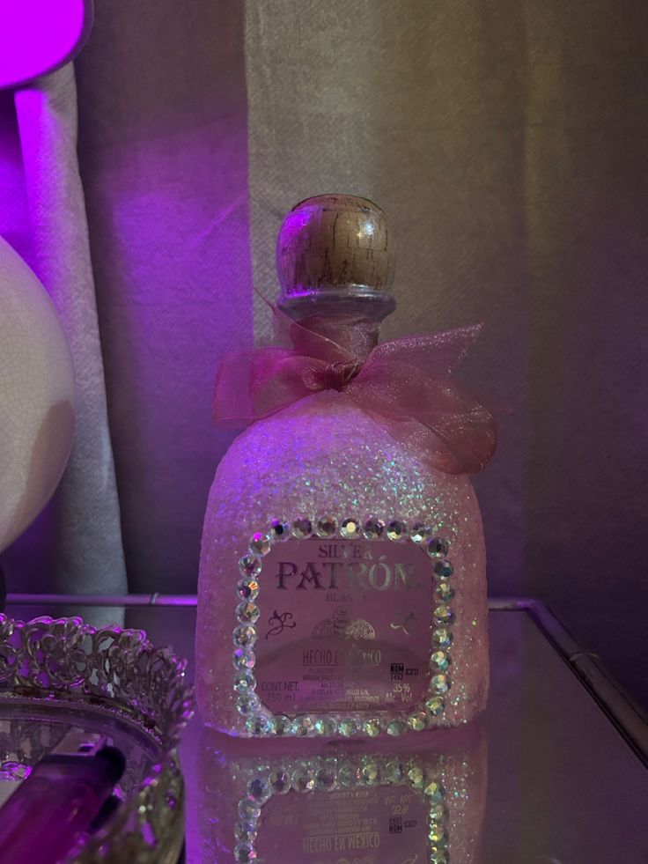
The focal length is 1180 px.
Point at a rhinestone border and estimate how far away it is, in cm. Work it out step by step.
Pixel: (342, 720)
Edge pixels: (265, 735), (422, 520)
Size in pixels = √((422 − 265)² + (735 − 520)²) = 266 px
Actual size ≈ 10.4 cm
Distance = focal length × actual size ÷ size in pixels = 1180 × 10.4 ÷ 266 = 46.1 cm
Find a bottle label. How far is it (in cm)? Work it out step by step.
Pixel: (344, 626)
Edge pixels: (260, 698), (425, 554)
Size in pixels = √((425 − 260)² + (698 − 554)²) = 219 px
Actual size ≈ 8.7 cm
Distance = focal length × actual size ÷ size in pixels = 1180 × 8.7 ÷ 219 = 46.9 cm
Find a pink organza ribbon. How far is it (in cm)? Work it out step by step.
Pixel: (369, 383)
Edge pixels: (224, 359), (490, 415)
Size in pixels = √((490 − 224)² + (415 − 359)²) = 272 px
Actual size ≈ 11.2 cm
Distance = focal length × actual size ÷ size in pixels = 1180 × 11.2 ÷ 272 = 48.6 cm
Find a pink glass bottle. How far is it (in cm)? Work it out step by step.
Pixel: (337, 530)
Edge pixels: (328, 195), (342, 733)
Size in pixels = √((342 − 328)² + (733 − 195)²) = 538 px
Actual size ≈ 21.2 cm
Distance = focal length × actual size ÷ size in pixels = 1180 × 21.2 ÷ 538 = 46.5 cm
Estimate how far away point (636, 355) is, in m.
0.659
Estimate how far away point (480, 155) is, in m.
0.661
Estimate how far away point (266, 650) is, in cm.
46.6
